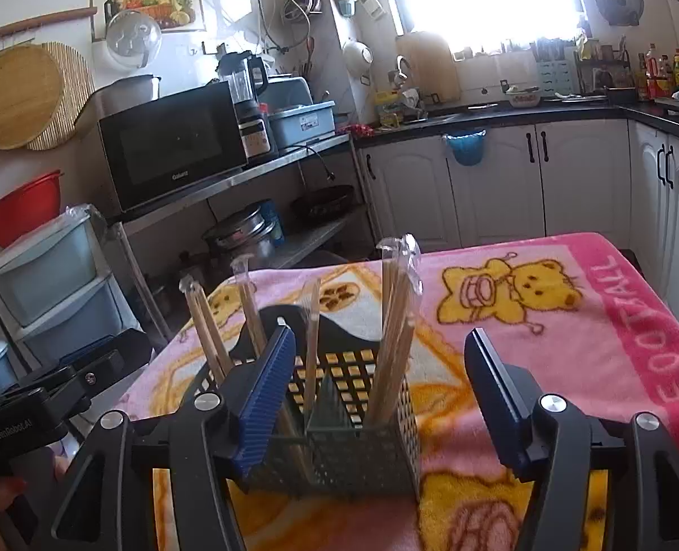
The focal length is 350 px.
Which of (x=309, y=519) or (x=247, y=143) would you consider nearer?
(x=309, y=519)

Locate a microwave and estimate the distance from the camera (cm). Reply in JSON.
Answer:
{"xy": [170, 155], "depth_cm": 79.8}

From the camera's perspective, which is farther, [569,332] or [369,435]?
[569,332]

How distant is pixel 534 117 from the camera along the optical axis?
110.2cm

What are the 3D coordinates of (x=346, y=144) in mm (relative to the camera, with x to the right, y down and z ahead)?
(26, -618, 1552)

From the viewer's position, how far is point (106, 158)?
0.70 metres

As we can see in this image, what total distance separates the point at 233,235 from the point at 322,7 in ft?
4.75

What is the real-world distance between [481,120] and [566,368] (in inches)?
48.45

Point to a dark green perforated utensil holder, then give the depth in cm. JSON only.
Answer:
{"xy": [361, 447], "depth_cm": 21.1}

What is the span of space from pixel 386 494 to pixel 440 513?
0.159ft

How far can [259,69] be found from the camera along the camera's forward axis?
1103 millimetres

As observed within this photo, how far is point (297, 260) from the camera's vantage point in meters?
1.27

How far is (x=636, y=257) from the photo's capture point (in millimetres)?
1045

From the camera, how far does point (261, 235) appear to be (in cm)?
111.9

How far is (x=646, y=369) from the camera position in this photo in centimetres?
23.8

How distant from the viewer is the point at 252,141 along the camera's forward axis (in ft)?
3.65

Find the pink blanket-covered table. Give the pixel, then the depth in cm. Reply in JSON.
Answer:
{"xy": [580, 346], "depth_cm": 31.0}

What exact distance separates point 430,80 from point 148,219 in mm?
1647

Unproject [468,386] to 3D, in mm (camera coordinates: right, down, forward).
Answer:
(131, 118, 329)

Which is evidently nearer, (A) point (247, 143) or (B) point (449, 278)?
(B) point (449, 278)
